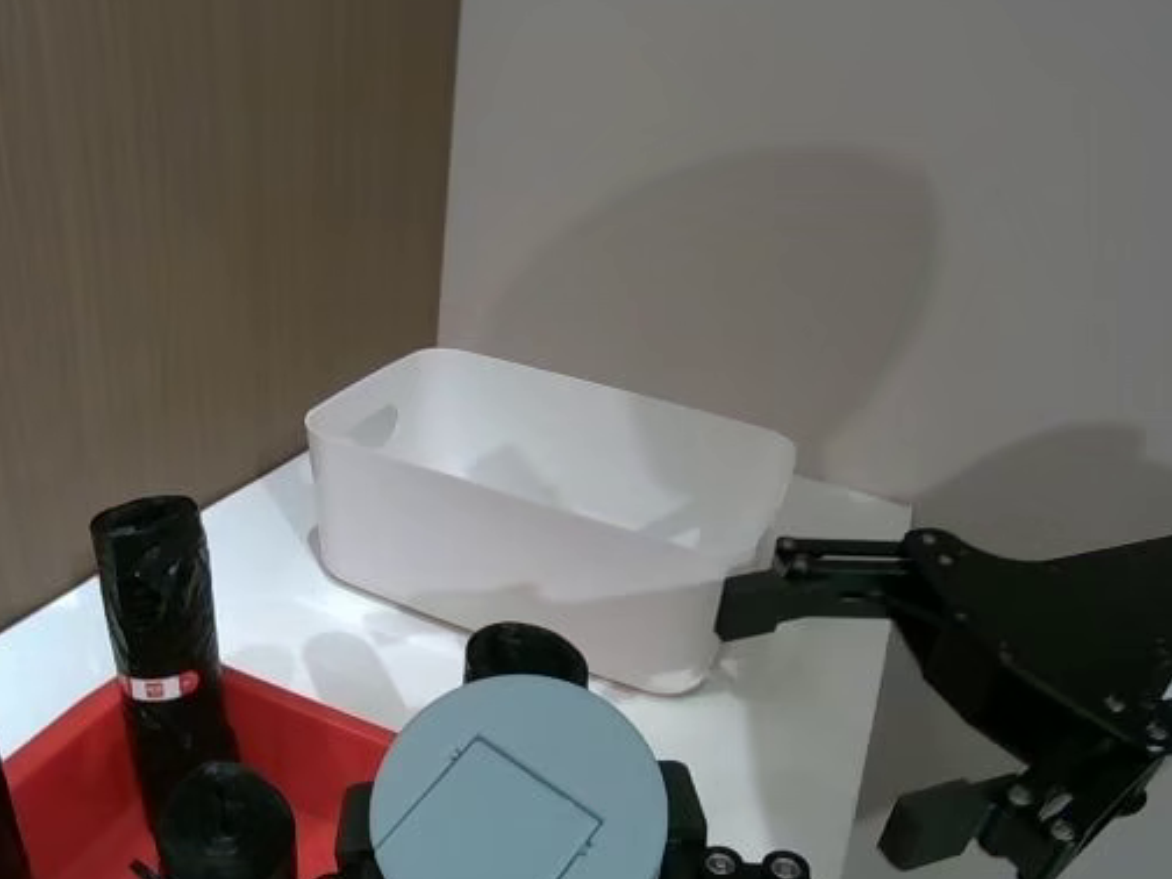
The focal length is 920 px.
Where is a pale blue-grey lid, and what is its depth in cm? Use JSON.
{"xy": [519, 805], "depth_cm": 16.0}
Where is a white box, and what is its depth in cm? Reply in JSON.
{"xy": [489, 491], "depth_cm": 53.0}
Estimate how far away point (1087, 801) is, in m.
0.203
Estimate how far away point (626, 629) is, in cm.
53.4
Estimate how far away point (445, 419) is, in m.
0.733
